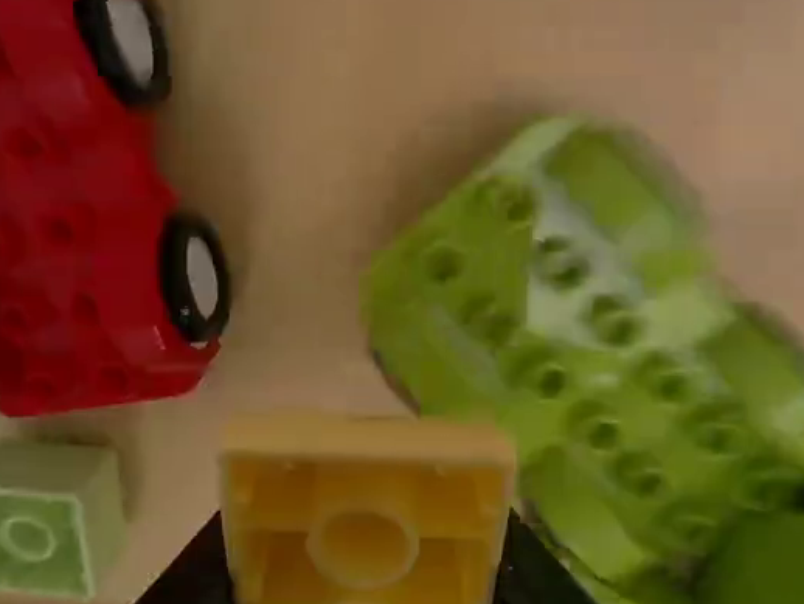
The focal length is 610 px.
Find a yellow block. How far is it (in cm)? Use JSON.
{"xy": [365, 494], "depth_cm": 6.7}
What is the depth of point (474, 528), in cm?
6.9
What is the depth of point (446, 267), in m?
0.11
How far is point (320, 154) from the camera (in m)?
0.13
